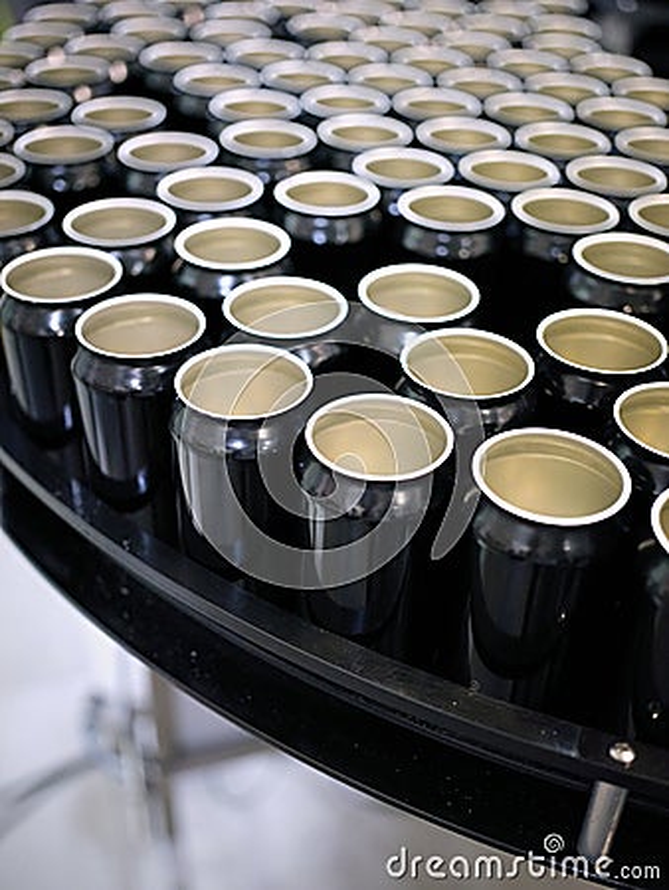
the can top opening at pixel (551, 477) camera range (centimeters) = 59
